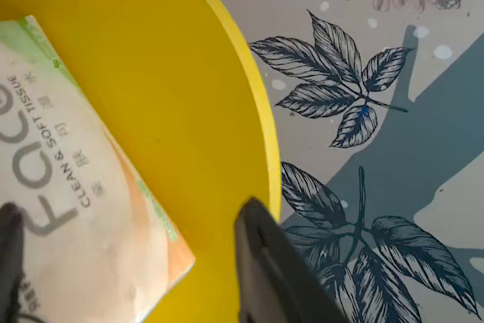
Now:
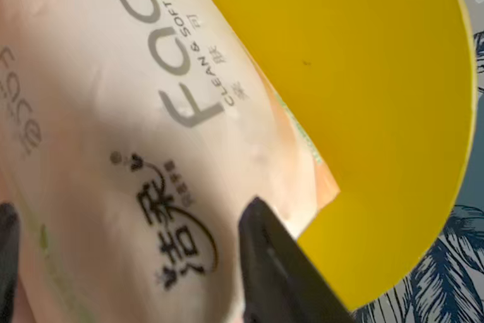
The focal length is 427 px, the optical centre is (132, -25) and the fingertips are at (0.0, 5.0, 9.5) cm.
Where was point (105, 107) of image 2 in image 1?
out of view
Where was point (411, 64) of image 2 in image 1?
[226, 137]
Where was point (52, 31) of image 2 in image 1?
out of view
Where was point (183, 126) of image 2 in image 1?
[37, 236]
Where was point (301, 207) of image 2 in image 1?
[150, 286]
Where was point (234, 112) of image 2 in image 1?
[88, 212]
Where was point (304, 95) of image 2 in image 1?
[163, 175]
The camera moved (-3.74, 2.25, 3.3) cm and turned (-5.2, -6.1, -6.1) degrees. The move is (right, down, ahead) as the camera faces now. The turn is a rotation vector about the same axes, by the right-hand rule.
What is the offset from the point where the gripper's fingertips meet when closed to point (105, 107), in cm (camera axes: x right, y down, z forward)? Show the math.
Same point in image 1: out of view, so can't triangulate
Estimated depth ≈ 10.3 cm
Right of the camera ≈ -0.6 cm
Down from the camera ≈ 3.0 cm
Offset = (right, down, depth) - fingertips = (-0.6, 3.0, 10.3) - (0.0, 5.0, 9.5) = (-0.6, -2.0, 0.8) cm
Between the fingers? no
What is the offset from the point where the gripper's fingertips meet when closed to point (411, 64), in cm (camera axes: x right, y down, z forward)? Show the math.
Same point in image 1: (226, 137)
Lens distortion: small
With the camera's turn undone = (226, 137) rotated by (5.2, 6.1, 6.1) degrees = (255, 109)
Shift in x = 255 - 411 = -156 px
Pixels from centre = 255 - 132 = 123 px
Depth = (focal length × move right - pixels from centre × move ahead) / shift = (427 × (-3.74) - 123 × 3.3) / (-156) = (-1596.98 - 405.9) / (-156) = -2002.88 / (-156) = 12.8 cm
Right of the camera ≈ 8.4 cm
Down from the camera ≈ 2.5 cm
Offset = (right, down, depth) - fingertips = (8.4, 2.5, 12.8) - (0.0, 5.0, 9.5) = (8.4, -2.5, 3.3) cm
Between the fingers? no
